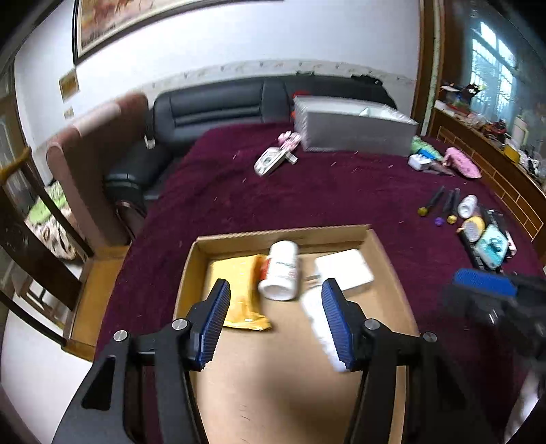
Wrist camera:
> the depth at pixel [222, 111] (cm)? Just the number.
119.1
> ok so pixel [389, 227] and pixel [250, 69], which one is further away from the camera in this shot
pixel [250, 69]
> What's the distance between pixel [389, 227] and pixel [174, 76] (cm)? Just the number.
174.1
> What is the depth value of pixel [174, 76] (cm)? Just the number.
114.6
